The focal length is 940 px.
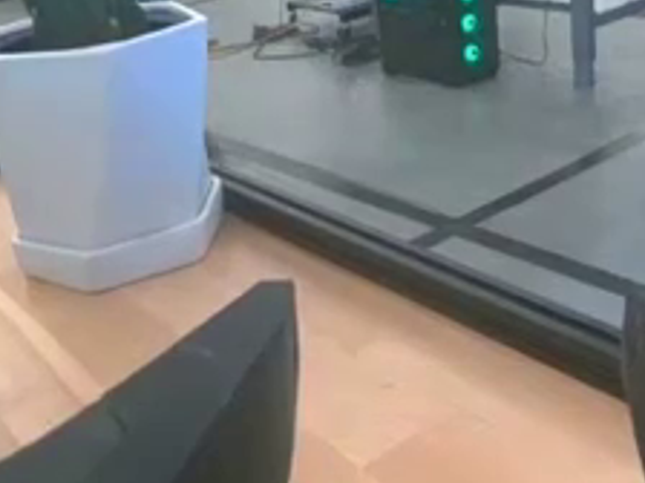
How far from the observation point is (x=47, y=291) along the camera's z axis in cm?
57.2

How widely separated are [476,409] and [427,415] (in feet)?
0.07

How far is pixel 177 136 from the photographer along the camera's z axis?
0.54 meters

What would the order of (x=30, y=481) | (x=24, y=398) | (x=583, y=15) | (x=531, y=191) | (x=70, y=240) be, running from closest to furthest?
(x=30, y=481) → (x=24, y=398) → (x=70, y=240) → (x=531, y=191) → (x=583, y=15)

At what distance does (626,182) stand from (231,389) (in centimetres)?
255.5

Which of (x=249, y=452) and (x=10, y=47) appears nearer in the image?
(x=249, y=452)

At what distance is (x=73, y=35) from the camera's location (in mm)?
528

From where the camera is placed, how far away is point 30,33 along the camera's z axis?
22.06 inches

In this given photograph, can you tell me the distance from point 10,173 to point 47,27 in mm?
86

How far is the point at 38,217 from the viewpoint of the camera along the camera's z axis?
551mm

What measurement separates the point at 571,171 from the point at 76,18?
88.82 inches

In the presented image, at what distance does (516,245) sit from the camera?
2254mm

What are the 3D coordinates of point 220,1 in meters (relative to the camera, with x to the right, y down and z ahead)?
(-0.444, -1.056, 4.080)

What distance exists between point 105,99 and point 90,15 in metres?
0.05

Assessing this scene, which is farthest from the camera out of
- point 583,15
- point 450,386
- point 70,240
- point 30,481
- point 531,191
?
point 583,15

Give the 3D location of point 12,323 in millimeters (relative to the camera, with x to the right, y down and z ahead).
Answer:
(-174, 46, 542)

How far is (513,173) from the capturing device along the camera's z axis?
2615 mm

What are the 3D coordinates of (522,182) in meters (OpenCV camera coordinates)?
(0.553, -0.164, 2.550)

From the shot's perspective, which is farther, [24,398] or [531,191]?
[531,191]

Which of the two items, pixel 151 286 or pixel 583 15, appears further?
pixel 583 15

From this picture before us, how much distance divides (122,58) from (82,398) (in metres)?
0.18

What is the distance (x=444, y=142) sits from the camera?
114.84 inches

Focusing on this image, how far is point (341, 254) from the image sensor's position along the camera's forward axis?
548mm
